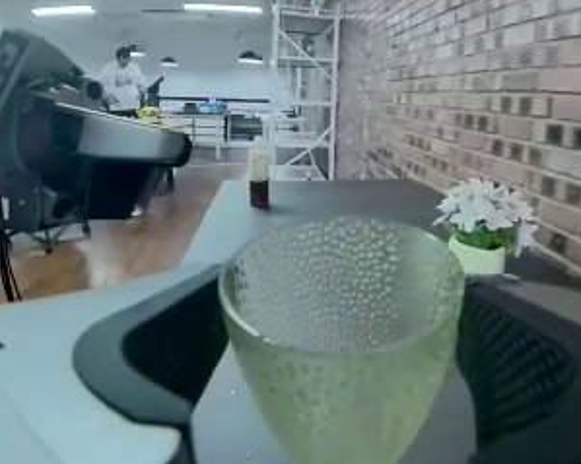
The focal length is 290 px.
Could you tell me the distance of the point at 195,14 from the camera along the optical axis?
4054mm

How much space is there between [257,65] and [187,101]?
1417 mm

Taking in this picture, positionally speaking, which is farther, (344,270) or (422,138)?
(422,138)

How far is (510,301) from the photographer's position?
68mm

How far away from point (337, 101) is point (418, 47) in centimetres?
160.3

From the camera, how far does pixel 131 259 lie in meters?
1.963

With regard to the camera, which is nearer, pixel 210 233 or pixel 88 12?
pixel 210 233

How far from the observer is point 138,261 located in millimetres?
1948

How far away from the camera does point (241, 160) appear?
15.233ft

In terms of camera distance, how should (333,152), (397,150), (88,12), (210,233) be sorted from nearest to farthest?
(210,233) < (397,150) < (333,152) < (88,12)

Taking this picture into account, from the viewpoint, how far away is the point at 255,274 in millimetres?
110

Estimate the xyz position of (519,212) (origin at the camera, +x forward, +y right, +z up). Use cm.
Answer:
(44.9, 41.4, 0.7)

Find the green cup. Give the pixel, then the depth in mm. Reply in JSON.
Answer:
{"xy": [341, 307], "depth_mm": 121}

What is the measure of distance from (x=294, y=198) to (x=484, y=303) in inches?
36.79

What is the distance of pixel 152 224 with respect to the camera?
2.458m

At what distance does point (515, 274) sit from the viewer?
535 mm

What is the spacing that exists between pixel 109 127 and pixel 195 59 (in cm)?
540.9

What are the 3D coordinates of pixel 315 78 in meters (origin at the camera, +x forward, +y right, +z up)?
(3.217, 0.272, 1.844)
